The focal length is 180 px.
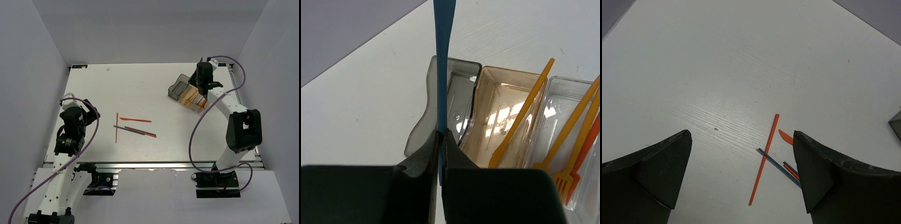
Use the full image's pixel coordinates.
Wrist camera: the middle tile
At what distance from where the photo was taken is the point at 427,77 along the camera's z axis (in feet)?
0.92

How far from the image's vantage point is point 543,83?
0.700ft

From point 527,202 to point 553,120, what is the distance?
0.870ft

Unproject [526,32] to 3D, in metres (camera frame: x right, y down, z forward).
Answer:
(0.119, -0.129, 0.284)

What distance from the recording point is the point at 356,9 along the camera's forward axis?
0.35 m

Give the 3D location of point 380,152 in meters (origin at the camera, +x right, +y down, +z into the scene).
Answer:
(-0.149, 0.080, 0.384)

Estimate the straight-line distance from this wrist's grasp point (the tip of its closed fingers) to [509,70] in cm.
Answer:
13.2

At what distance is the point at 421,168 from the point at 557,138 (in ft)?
0.68

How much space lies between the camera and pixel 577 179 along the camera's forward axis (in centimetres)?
23.2

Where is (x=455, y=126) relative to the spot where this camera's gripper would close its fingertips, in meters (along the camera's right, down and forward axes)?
(0.015, 0.003, 0.171)

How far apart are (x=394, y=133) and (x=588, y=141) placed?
31.8 centimetres

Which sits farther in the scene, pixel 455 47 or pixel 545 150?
pixel 455 47

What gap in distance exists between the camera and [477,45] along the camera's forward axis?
1.039 ft

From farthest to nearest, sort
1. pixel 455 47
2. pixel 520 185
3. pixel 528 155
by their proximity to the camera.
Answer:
pixel 455 47
pixel 528 155
pixel 520 185

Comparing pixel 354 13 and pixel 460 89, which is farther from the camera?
pixel 354 13

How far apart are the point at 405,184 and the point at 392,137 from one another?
35.3 centimetres

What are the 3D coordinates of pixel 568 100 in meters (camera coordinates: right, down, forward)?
(0.164, -0.020, 0.253)

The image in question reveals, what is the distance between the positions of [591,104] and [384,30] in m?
0.41

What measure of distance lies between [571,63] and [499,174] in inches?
11.35

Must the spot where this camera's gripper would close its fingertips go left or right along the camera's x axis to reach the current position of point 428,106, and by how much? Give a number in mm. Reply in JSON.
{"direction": "left", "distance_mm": 30}

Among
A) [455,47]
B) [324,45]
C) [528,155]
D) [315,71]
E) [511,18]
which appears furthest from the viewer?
[315,71]

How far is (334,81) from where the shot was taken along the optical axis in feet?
1.54

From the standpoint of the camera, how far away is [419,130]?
296mm

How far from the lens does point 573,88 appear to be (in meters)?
0.22

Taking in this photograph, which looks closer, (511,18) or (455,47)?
(511,18)

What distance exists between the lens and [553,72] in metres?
0.26

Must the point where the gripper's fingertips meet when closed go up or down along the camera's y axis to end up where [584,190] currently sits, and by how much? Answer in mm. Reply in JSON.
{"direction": "down", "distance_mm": 83}
